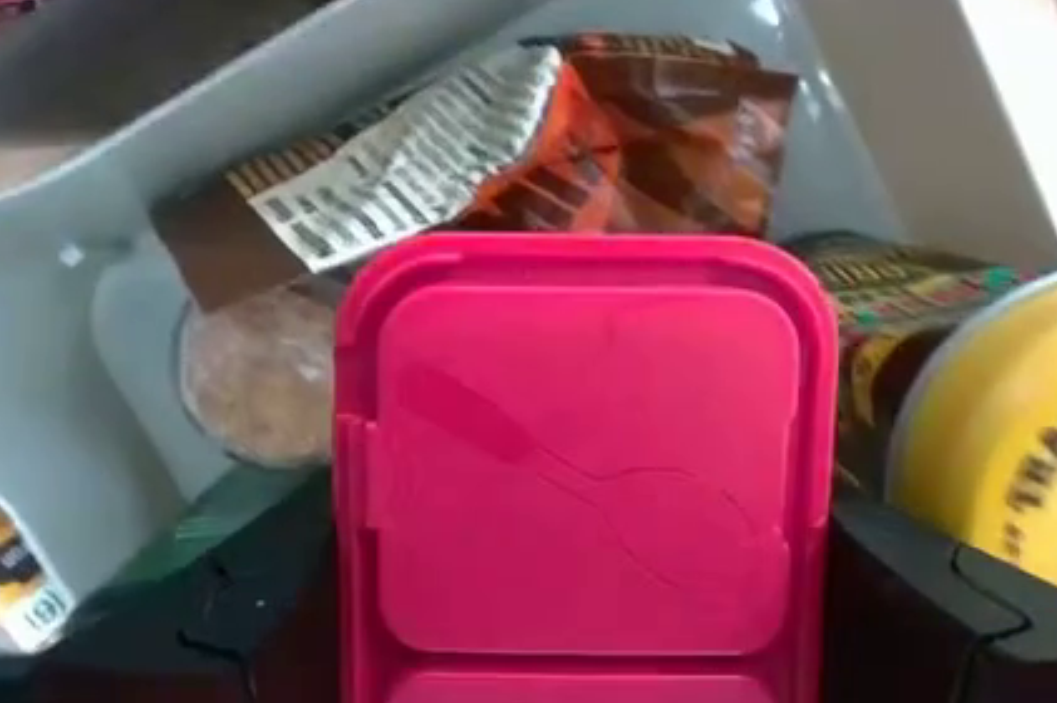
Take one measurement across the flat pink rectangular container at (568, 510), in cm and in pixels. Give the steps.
Physical size: about 4.7 cm
Edge pixels: (337, 520), (827, 520)
Size in pixels = 827 - 337 = 490 px
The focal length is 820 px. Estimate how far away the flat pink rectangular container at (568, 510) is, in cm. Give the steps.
Depth = focal length * physical size / size in pixels = 820 * 4.7 / 490 = 7.9 cm
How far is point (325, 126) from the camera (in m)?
0.17
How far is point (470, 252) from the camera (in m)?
0.07
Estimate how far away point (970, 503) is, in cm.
7.8
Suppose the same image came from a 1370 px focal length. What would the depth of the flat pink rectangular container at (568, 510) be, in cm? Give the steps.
Depth = focal length * physical size / size in pixels = 1370 * 4.7 / 490 = 13.1 cm
